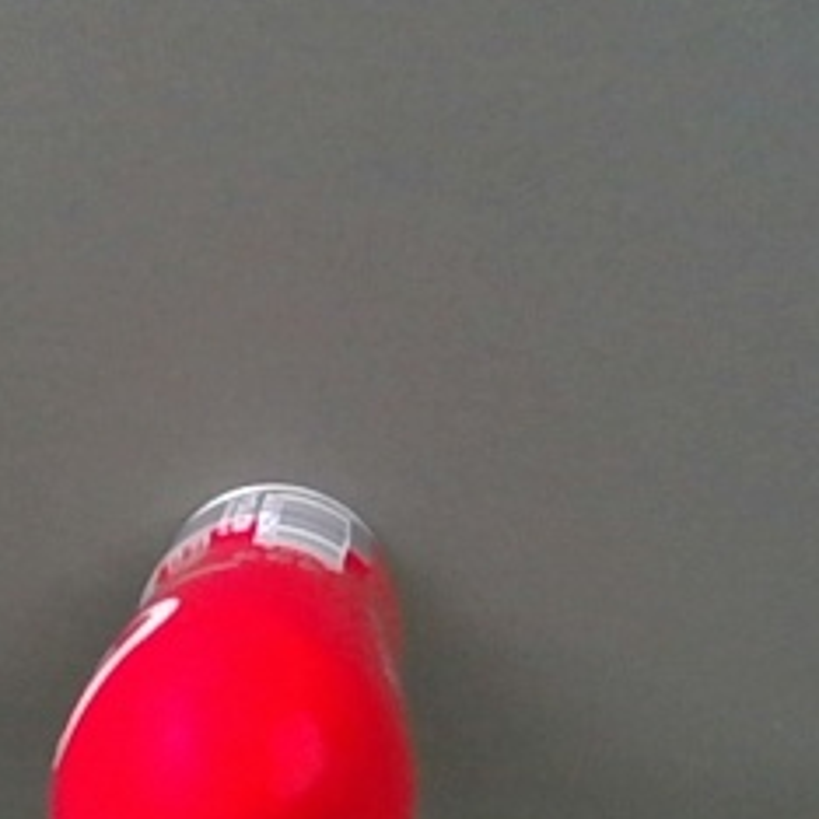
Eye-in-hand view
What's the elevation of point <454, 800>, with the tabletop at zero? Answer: 0.0 centimetres.
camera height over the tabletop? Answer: 28.4 centimetres.
